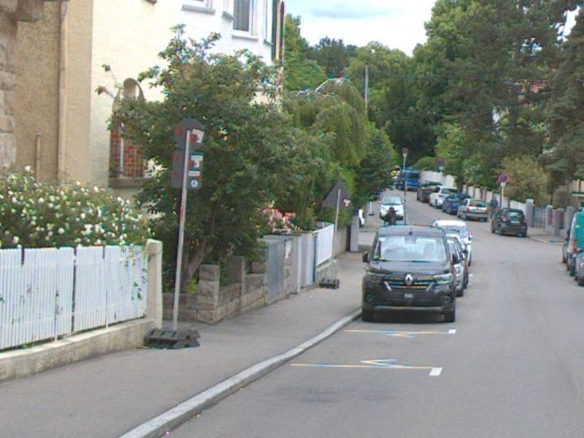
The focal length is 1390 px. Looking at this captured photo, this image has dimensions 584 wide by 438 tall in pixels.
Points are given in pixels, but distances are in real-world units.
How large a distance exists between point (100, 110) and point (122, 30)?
1.82 meters

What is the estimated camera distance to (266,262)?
27.4 metres

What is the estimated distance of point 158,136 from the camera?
72.8ft

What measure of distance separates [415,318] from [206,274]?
6.39 m

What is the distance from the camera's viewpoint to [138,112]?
75.0 feet

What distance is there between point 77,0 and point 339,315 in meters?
7.86

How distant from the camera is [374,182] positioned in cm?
5679

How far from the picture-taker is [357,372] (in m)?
16.6

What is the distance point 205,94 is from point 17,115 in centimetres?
391

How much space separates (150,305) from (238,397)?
547cm

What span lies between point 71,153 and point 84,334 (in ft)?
23.3

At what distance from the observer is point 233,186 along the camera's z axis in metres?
22.4

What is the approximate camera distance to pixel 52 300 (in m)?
15.1

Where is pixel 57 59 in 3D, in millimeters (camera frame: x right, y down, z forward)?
(-3671, -2406, 23053)

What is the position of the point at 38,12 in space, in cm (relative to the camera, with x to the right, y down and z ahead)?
(-328, -258, 1911)

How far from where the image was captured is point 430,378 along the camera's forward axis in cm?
1612

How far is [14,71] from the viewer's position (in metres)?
19.2

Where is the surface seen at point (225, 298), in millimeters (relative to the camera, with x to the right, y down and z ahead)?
(-1074, 1256, 23340)
